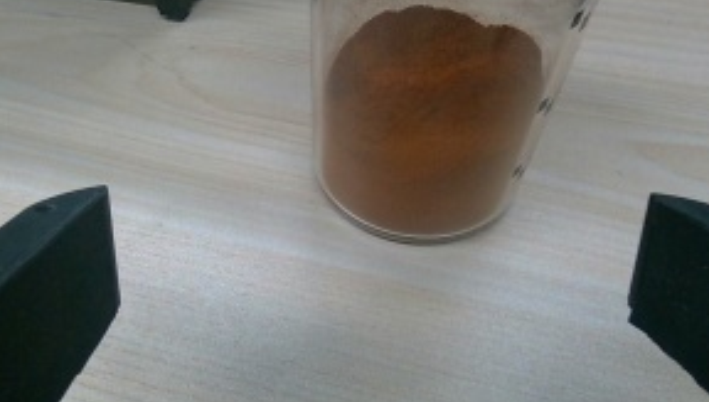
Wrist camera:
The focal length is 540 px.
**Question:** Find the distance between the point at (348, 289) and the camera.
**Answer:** 16.7 cm.

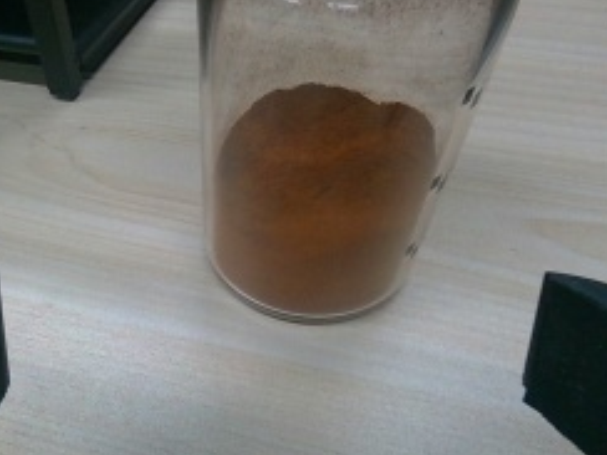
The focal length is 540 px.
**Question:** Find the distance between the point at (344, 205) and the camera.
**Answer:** 14.1 cm.

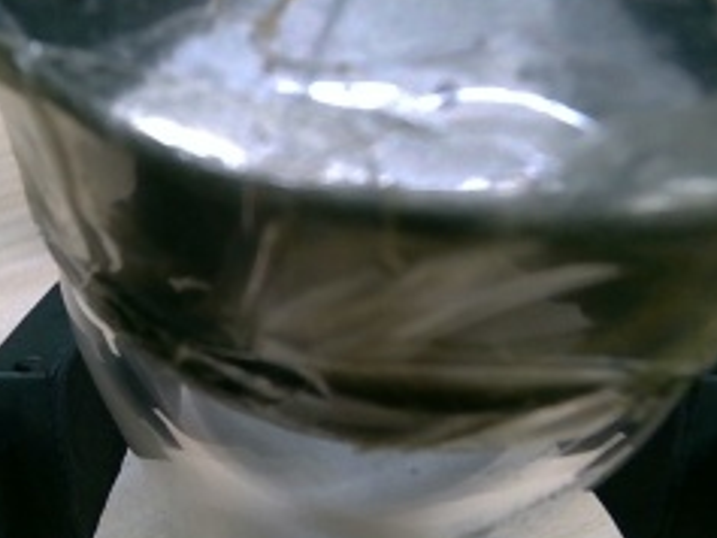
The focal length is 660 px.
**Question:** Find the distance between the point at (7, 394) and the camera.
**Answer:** 6.9 cm.

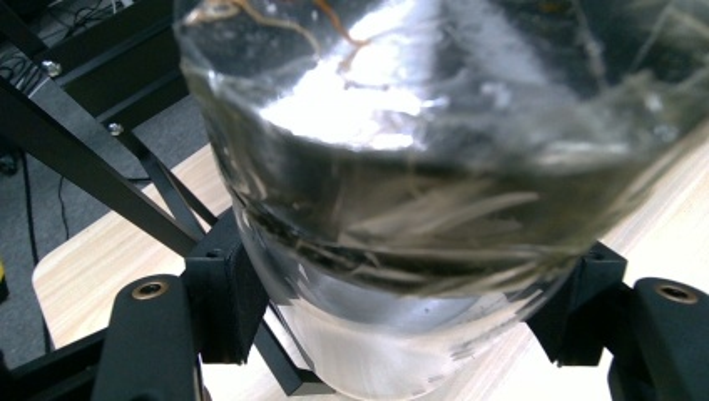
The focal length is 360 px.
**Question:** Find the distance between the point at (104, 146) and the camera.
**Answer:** 123.3 cm.

